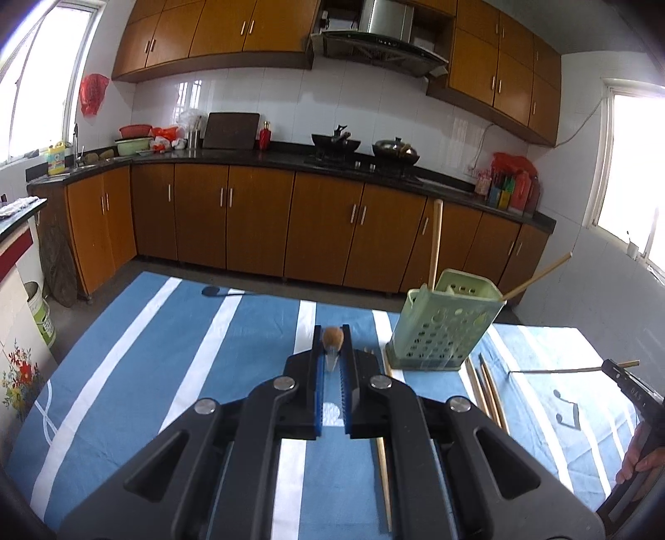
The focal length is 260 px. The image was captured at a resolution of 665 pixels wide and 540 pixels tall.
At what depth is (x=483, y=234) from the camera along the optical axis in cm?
147.6

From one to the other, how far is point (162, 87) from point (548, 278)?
3.568 meters

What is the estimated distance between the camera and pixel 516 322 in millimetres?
1660

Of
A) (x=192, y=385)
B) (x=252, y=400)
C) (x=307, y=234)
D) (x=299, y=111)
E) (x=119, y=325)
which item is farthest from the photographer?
(x=299, y=111)

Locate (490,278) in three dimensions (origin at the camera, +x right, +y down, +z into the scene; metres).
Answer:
(1.181, 0.052, 1.637)

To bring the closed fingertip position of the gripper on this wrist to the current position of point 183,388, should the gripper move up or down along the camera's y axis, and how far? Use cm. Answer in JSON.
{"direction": "down", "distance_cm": 10.9}

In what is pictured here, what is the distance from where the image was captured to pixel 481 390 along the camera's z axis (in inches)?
12.61

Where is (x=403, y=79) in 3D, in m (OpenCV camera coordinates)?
(0.548, -1.467, 1.493)

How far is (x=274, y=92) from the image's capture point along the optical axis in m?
1.543

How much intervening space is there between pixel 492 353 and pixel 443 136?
1.878 meters

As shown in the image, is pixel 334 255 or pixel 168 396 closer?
pixel 168 396

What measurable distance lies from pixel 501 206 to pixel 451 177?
0.488m

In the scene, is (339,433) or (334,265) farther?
(334,265)

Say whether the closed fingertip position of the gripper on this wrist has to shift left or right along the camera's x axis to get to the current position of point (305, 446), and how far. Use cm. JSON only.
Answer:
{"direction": "left", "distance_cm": 2.8}

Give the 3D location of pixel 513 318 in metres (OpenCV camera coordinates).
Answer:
(1.526, 0.399, 1.718)

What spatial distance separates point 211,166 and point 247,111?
0.709 meters

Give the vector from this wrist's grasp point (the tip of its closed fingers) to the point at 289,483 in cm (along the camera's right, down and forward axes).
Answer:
(-4.1, 17.4, 5.4)

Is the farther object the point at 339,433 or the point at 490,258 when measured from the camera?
the point at 490,258

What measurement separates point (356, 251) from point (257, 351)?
1.253 metres

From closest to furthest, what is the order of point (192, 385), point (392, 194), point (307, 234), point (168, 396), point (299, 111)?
1. point (168, 396)
2. point (192, 385)
3. point (392, 194)
4. point (307, 234)
5. point (299, 111)

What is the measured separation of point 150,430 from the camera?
0.604ft

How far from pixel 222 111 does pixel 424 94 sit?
1586 mm

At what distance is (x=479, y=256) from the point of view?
155.4 centimetres

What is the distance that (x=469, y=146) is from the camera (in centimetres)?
172.0

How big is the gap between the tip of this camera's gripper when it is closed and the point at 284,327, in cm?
27.6

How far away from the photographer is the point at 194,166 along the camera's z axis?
125.2cm

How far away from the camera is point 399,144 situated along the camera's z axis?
4.681 ft
